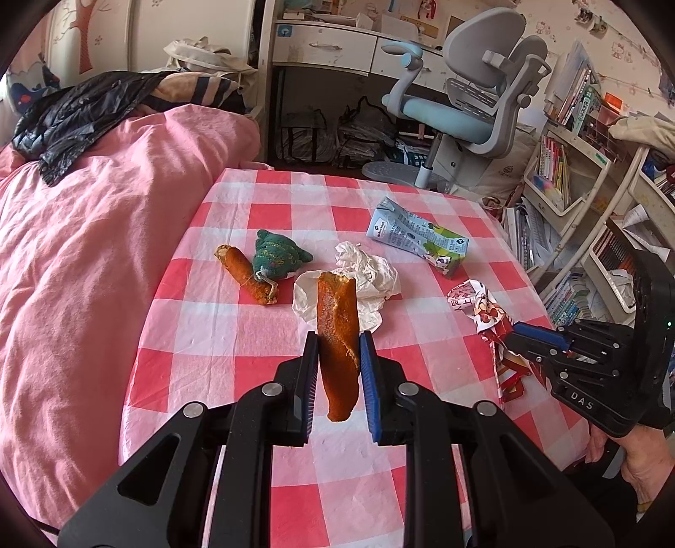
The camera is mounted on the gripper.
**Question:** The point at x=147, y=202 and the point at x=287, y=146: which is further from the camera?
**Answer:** point at x=287, y=146

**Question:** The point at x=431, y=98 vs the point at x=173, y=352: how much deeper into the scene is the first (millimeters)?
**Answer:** 782

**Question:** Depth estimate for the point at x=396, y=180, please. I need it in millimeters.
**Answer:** 1000

